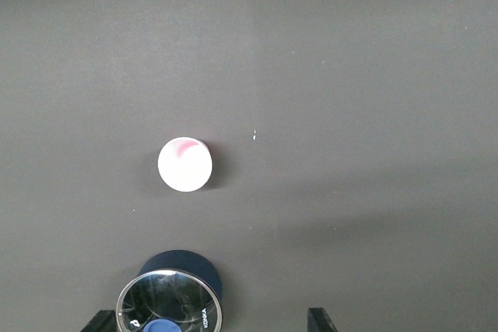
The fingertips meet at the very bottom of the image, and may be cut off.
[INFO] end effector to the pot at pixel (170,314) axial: 0.34 metres.
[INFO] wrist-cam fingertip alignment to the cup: Left by 0.06 metres, up by 0.10 metres.
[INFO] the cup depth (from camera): 0.47 metres.
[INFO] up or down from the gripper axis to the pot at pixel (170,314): Down.
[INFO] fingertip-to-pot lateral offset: Left by 0.09 metres.
